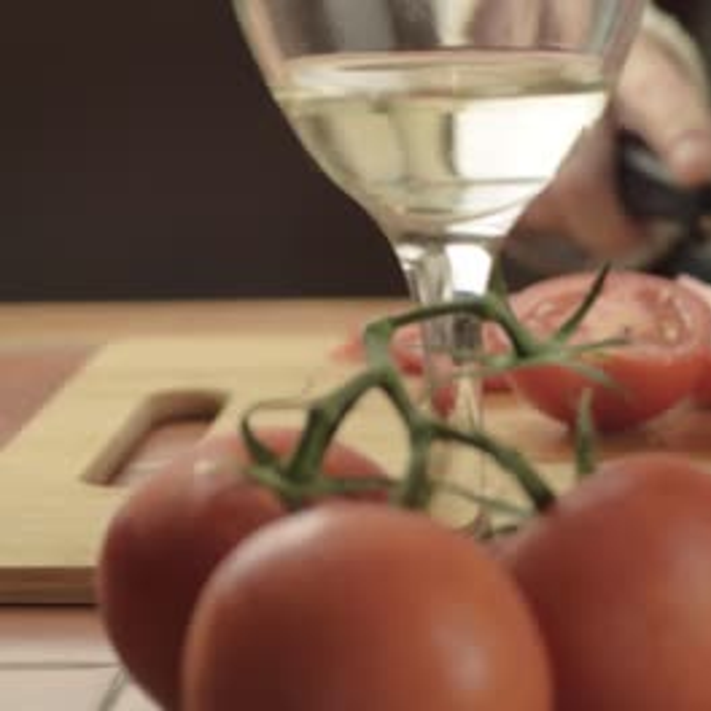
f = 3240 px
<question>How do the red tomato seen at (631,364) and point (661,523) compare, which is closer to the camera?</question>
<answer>point (661,523)</answer>
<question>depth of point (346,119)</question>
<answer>around 88.4 centimeters</answer>
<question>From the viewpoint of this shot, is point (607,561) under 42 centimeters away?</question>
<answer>no</answer>
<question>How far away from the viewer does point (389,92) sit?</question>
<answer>around 87.6 centimeters</answer>
